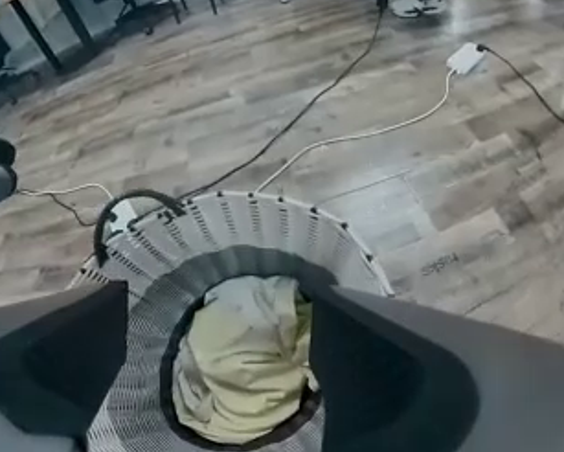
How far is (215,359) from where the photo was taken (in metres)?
0.500

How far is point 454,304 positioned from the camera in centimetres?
62.2

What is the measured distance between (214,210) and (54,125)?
1.527 metres

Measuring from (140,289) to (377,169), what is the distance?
68.6 cm

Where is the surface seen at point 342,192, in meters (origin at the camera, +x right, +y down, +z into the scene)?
(0.171, -0.091, 0.788)

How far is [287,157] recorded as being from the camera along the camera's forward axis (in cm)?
86.8

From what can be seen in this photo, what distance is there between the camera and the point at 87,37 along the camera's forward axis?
5.168ft

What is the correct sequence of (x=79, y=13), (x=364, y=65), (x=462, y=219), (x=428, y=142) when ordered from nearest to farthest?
(x=462, y=219)
(x=428, y=142)
(x=364, y=65)
(x=79, y=13)

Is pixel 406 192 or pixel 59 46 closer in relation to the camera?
pixel 406 192

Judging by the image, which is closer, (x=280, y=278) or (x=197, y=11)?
(x=280, y=278)

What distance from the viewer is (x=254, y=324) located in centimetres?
53.7

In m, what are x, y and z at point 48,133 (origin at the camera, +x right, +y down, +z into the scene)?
(-1.294, -0.458, 1.149)

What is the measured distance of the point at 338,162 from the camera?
832 millimetres

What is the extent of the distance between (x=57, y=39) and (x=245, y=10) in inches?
78.31

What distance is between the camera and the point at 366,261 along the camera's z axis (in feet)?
1.015

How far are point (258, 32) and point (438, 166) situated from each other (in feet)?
3.872

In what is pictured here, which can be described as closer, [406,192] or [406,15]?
[406,192]

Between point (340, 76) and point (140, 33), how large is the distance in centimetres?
168.8

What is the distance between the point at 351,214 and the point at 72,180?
1.076 meters

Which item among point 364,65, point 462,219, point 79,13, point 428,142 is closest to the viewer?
point 462,219

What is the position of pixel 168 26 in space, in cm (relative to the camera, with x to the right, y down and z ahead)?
(-80.9, -145.3, 157.8)

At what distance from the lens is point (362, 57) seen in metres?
1.052

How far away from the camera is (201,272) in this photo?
0.494m
